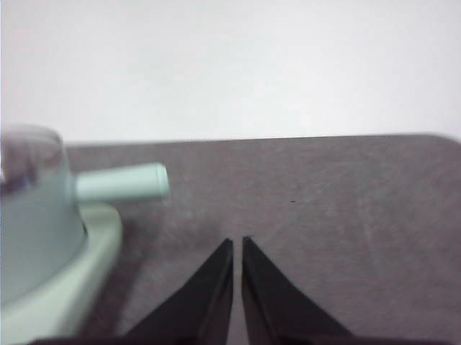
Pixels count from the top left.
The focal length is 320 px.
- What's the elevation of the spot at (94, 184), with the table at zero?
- approx. 117 mm
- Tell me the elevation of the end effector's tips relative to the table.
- approx. 160 mm
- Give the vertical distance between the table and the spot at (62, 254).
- approx. 69 mm
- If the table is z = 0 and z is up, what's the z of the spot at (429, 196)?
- approx. 0 mm
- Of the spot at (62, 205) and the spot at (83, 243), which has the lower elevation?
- the spot at (83, 243)
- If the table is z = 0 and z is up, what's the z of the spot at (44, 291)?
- approx. 55 mm
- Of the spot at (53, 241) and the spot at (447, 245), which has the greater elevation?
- the spot at (53, 241)
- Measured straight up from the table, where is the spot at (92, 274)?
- approx. 48 mm
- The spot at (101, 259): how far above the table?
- approx. 48 mm
